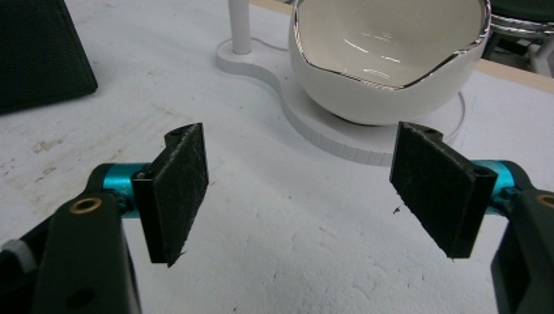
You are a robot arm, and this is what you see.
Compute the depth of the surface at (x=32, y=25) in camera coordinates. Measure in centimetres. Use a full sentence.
The surface at (x=32, y=25) is at a depth of 22.4 centimetres.

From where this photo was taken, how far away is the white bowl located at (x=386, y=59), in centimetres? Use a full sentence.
The z-distance from the camera to the white bowl located at (x=386, y=59) is 25.5 centimetres.

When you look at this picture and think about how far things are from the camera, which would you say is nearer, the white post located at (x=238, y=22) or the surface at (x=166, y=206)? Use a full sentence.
Of the white post located at (x=238, y=22) and the surface at (x=166, y=206), the shallower in depth is the surface at (x=166, y=206).

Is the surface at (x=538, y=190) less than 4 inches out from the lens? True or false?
true

